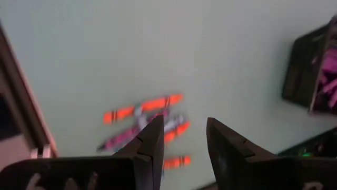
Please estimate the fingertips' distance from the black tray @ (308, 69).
About 19.2 cm.
